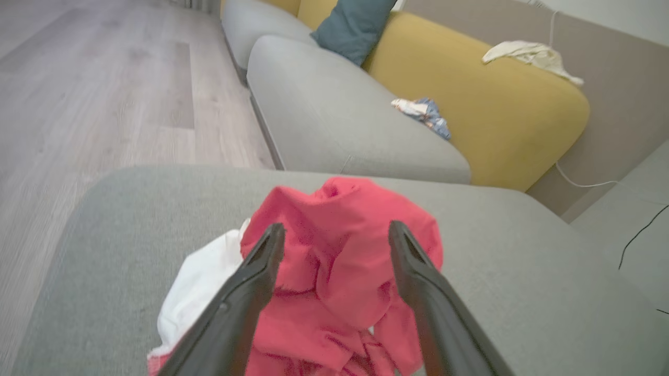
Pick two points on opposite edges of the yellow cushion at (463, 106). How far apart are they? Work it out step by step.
Actual size ≈ 101.6 cm
Edge pixels: (365, 62), (564, 152)
Size in pixels = √((564 - 365)² + (152 - 62)²) = 218 px
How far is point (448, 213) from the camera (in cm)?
50.1
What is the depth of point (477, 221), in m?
0.517
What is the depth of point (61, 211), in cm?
60.9
